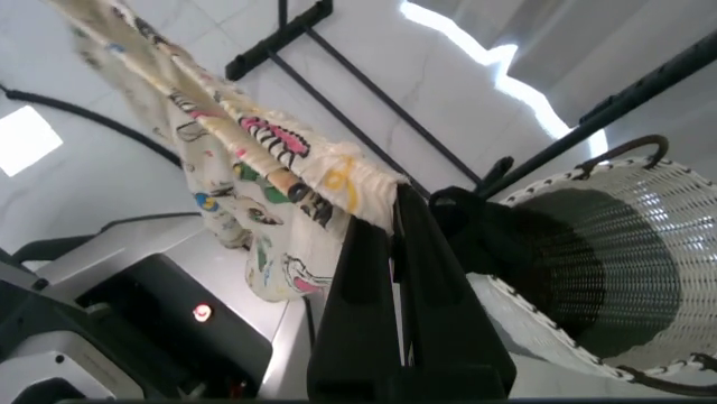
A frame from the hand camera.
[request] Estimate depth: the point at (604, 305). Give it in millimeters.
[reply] 812 mm
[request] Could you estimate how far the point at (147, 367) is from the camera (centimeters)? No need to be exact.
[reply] 38 cm
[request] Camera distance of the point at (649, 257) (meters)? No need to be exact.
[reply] 0.74 m
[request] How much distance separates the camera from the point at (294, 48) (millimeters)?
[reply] 1044 mm
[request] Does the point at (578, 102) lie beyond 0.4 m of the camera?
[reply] yep
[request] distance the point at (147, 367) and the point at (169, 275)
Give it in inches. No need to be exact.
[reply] 9 in
